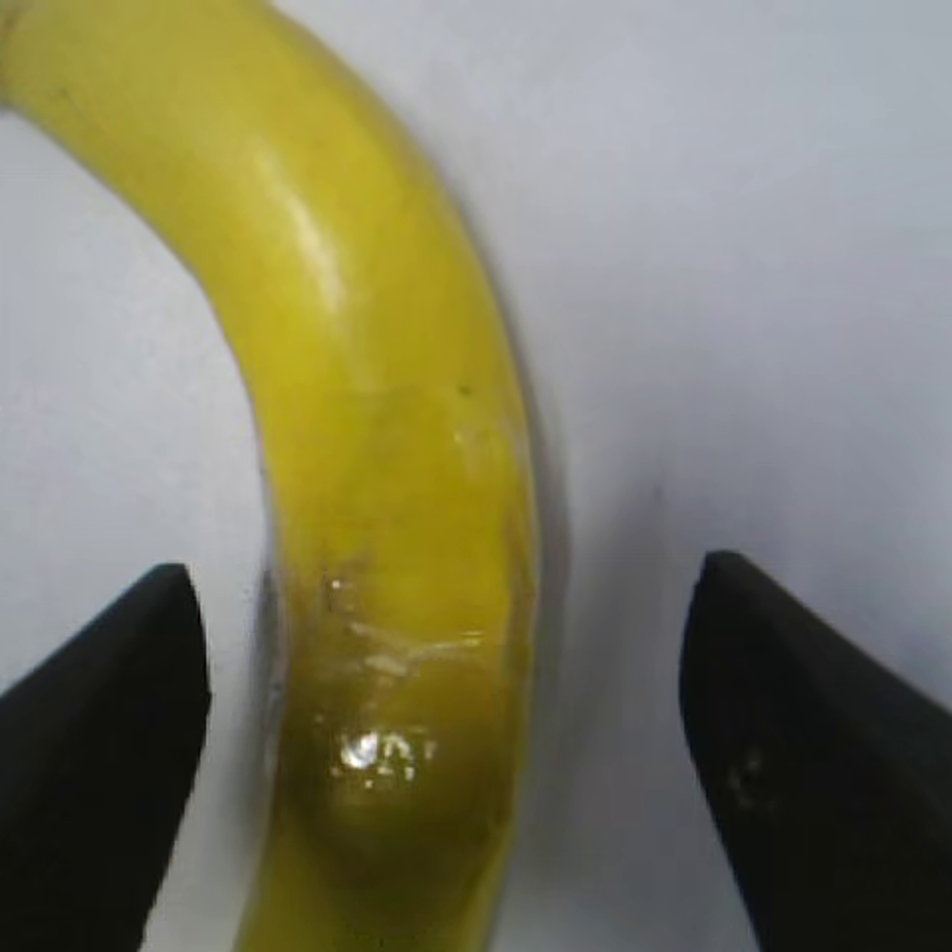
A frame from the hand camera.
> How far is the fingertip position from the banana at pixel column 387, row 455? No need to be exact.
3 cm
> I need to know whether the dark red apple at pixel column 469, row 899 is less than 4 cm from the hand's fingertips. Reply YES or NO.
can't see any dark red apple
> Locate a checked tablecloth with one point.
checked tablecloth not found
